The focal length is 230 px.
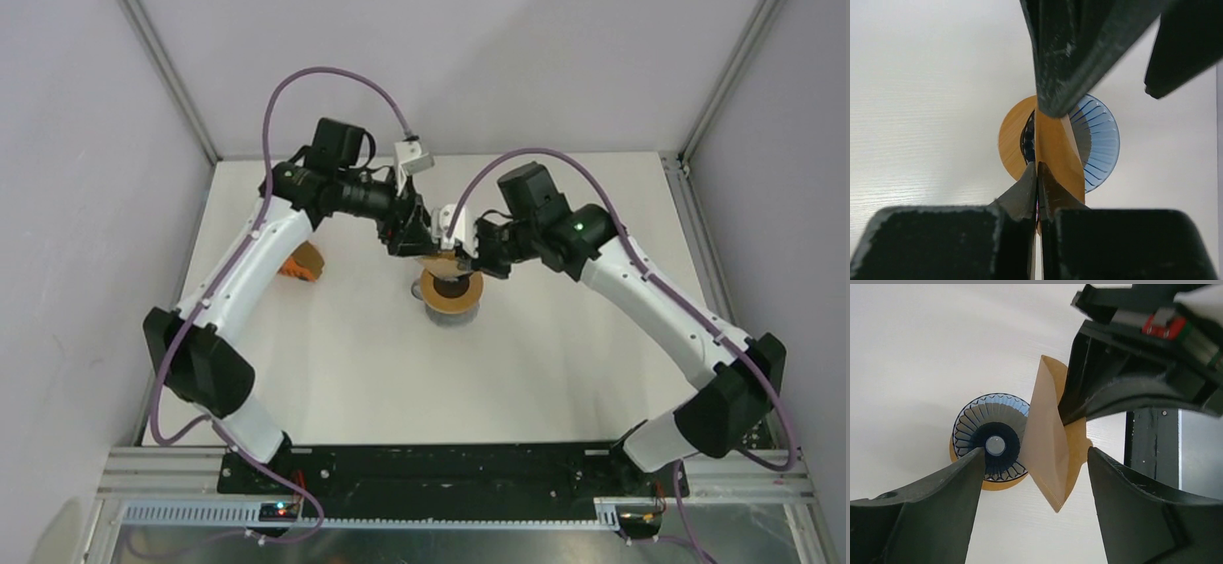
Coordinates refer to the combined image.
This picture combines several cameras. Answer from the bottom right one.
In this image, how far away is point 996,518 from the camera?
0.388m

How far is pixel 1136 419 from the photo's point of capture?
1.663 ft

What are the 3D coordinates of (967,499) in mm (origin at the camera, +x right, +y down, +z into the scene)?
(-35, 37, 113)

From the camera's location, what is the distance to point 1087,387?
0.171m

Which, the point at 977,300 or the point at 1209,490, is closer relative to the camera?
the point at 977,300

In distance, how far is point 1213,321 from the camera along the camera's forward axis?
9.4 centimetres

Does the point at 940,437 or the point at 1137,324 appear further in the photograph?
the point at 940,437

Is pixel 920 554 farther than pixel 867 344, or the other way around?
pixel 867 344

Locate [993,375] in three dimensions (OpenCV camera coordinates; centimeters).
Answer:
(-8.8, -9.8, 44.5)

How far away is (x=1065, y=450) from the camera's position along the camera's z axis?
0.616 ft

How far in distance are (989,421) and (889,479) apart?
8.16 inches

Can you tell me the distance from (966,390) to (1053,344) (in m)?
0.215

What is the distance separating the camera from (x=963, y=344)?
17.52 inches

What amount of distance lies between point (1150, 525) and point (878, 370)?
469mm

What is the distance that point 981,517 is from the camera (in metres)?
0.382

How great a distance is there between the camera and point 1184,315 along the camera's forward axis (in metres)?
0.094

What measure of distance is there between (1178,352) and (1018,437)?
24.0 centimetres
